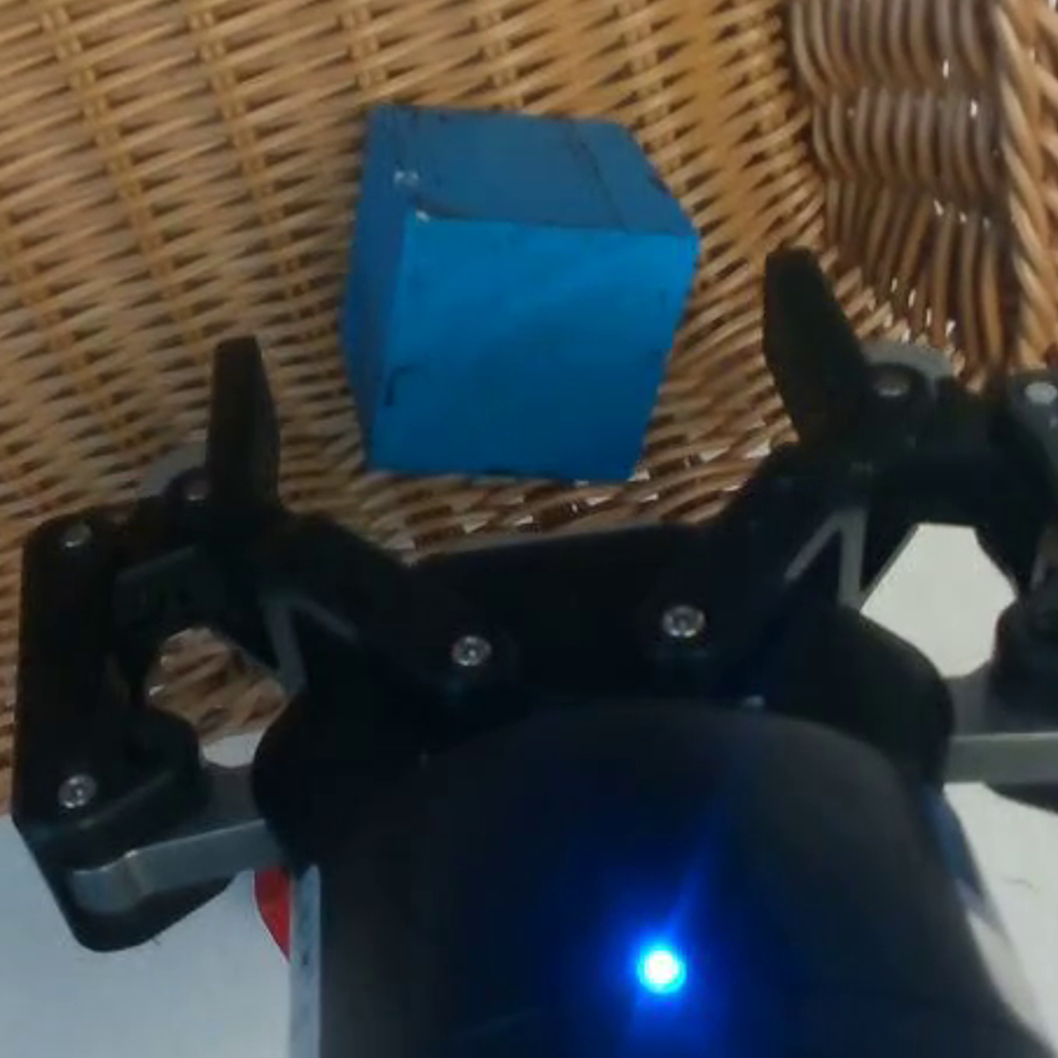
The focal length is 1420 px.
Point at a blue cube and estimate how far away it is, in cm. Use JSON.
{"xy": [526, 251], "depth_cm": 23.2}
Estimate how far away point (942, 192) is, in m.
0.257
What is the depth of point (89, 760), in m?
0.146
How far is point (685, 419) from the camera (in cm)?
29.8
